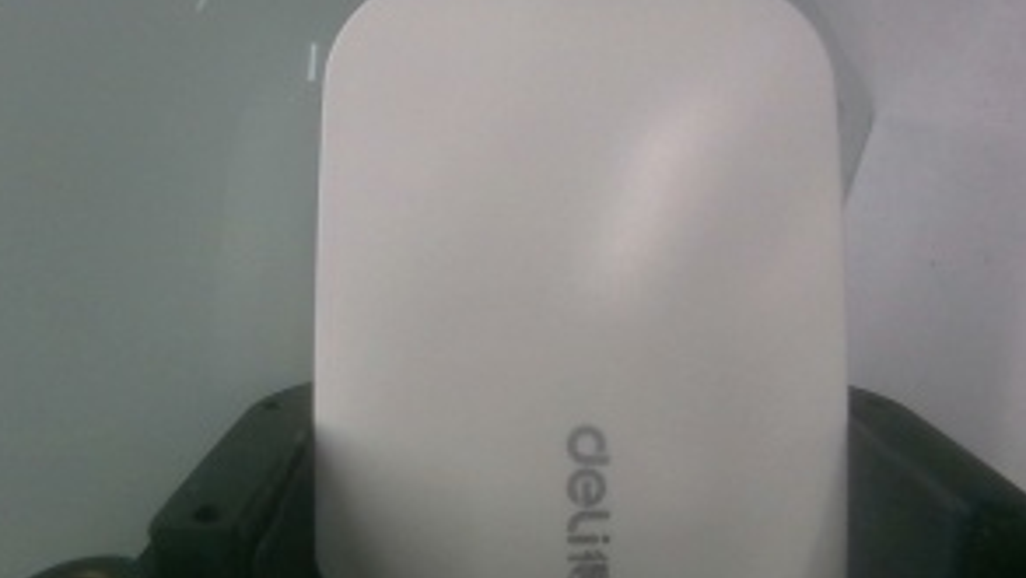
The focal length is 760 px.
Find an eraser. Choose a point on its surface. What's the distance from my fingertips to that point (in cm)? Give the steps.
Where the fingertips would meet: at (558, 436), depth ≈ 11.4 cm
Eraser: at (576, 317), depth ≈ 8.5 cm
Ahead = object depth - fingertip depth = 8.5 - 11.4 = -2.9 cm
Right of the fingertips ≈ 0.0 cm
Down from the fingertips ≈ -1.5 cm
Distance = √(ahead² + right² + down²) = √((-2.9)² + 0.0² + (-1.5)²) = 3.3 cm
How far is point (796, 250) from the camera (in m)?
0.09
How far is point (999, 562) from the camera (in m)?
0.07
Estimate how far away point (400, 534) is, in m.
0.09
